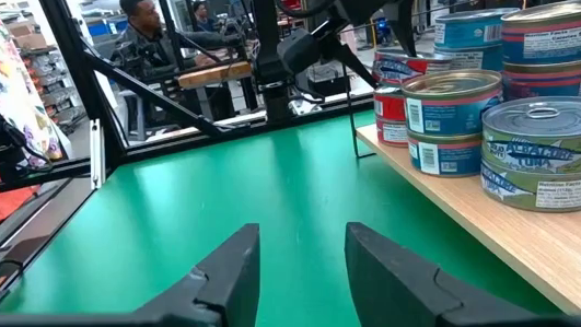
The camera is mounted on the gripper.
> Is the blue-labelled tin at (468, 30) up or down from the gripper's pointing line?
up
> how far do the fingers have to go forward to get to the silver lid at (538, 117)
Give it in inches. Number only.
7.2
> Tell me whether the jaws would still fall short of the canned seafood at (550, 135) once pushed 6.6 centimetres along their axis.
yes
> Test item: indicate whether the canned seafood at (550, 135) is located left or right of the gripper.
right
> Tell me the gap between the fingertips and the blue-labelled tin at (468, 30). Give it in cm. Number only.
40.5
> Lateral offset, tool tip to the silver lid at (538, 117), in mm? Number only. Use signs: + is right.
+203
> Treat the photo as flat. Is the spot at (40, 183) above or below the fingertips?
above
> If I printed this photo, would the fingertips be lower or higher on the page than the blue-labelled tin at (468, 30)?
lower
